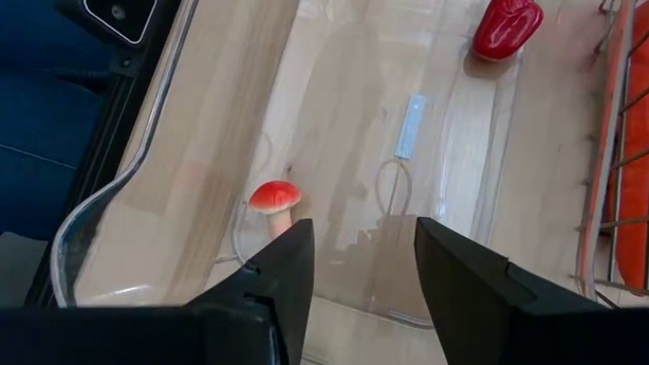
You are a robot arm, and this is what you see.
Distance, the surface at (320,220) to the surface at (308,274)? Use meters. Round it.

Close to 0.11m.

Need to know the nearer one: the surface at (78,112) or the surface at (320,220).

The surface at (320,220) is nearer.

For the surface at (69,107) and the surface at (119,24), which is farther from the camera?

My answer is the surface at (69,107).

Would the surface at (419,175) be more than 0.1m from the camera in this shot?

yes

Give the depth of the surface at (308,274) relative to the camera. Use meters. Round it.

Looks like 0.09m.

Compute the depth of the surface at (514,84) in camera coordinates. Use meters. Round it.

About 0.20m.

